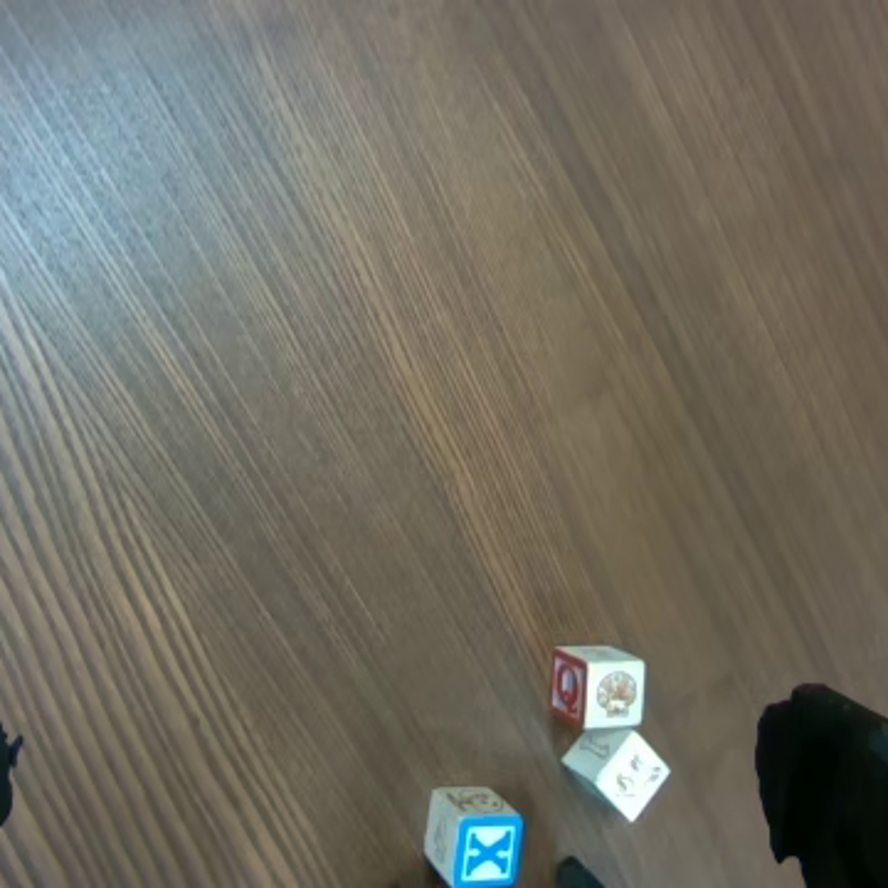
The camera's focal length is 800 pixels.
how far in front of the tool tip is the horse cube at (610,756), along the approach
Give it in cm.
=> Something like 18.9 cm.
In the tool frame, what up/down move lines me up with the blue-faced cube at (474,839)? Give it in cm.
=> Move the gripper 21.8 cm down.
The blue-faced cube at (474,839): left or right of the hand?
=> That's right.
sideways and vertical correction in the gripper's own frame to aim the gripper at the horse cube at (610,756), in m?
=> Go 0.096 m to the right and 0.209 m down.
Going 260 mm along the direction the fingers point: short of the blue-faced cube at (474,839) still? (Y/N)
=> N.
